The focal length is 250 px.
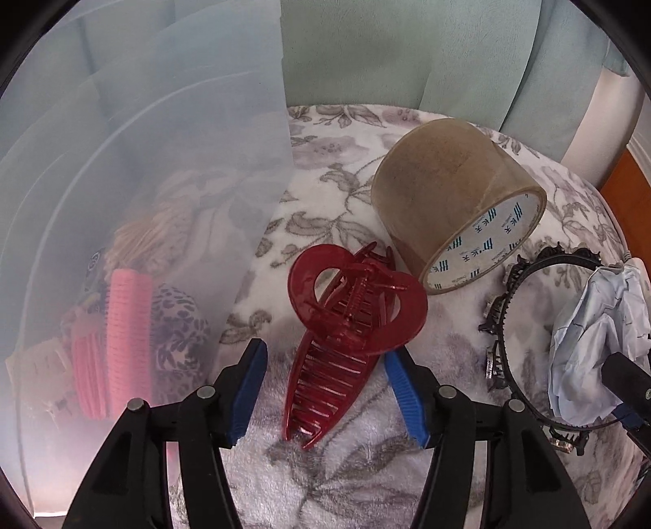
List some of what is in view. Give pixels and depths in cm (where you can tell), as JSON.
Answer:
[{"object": "pink roller", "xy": [128, 337], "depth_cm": 8.7}, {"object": "translucent container", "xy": [121, 162]}]

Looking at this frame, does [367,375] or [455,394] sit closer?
[455,394]

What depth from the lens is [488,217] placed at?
139mm

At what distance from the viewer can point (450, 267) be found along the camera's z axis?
0.477 feet

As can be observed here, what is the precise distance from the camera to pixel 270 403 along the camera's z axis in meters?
0.116

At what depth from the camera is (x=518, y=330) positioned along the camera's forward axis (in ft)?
0.395

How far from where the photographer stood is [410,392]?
3.19 inches

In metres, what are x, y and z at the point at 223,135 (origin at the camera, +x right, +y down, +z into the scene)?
(-0.047, -0.067, 0.095)

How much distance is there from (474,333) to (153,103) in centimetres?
17.9

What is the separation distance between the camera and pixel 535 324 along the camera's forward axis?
0.393 feet

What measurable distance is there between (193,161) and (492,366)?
6.67 inches

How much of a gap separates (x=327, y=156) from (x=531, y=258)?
7.74 inches

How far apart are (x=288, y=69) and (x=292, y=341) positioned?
27.6cm

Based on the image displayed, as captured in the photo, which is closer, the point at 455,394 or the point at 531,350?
the point at 455,394

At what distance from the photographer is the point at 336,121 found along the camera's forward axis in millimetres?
248

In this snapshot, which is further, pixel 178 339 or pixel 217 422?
pixel 178 339

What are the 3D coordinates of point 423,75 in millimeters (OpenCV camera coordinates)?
(108, -223, 188)

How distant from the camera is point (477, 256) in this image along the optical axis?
0.143 m
